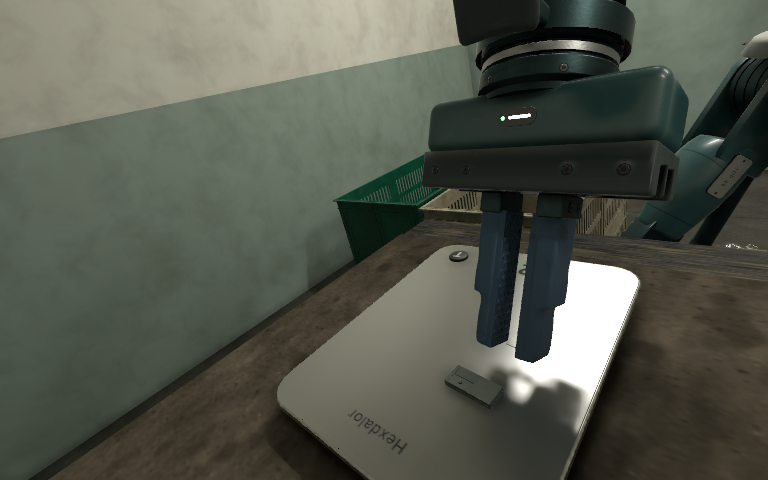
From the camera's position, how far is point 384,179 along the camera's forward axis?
194.9 centimetres

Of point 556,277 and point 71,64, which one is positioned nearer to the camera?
point 556,277

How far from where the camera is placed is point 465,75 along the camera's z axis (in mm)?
2861

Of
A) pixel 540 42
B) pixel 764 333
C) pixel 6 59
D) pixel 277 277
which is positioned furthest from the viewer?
pixel 277 277

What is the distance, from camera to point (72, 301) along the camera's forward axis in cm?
125.8

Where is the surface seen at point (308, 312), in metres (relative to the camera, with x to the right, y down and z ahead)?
(-0.073, 0.070, 0.343)

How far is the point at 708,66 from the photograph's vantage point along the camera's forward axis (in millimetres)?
2005

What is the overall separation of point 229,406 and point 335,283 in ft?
0.520

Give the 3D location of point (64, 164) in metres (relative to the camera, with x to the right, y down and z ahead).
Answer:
(-1.077, -0.255, 1.203)

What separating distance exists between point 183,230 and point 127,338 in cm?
46.4

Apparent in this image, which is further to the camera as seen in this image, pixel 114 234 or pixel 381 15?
pixel 381 15

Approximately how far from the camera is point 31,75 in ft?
3.694

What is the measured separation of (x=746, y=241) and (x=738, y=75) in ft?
4.002

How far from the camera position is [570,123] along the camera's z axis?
148 mm

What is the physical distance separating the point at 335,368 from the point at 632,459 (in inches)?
6.48

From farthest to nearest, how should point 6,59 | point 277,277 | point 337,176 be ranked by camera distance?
point 337,176, point 277,277, point 6,59

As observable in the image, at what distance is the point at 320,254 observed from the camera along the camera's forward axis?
201.9 cm

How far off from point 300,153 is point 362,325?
1.712m

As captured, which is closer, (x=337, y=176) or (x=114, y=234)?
(x=114, y=234)

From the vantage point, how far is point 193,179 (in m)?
1.497

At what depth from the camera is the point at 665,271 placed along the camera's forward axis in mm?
275

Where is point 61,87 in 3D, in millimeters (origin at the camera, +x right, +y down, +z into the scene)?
(-1065, -504, 1178)

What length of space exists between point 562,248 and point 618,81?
7.3 centimetres
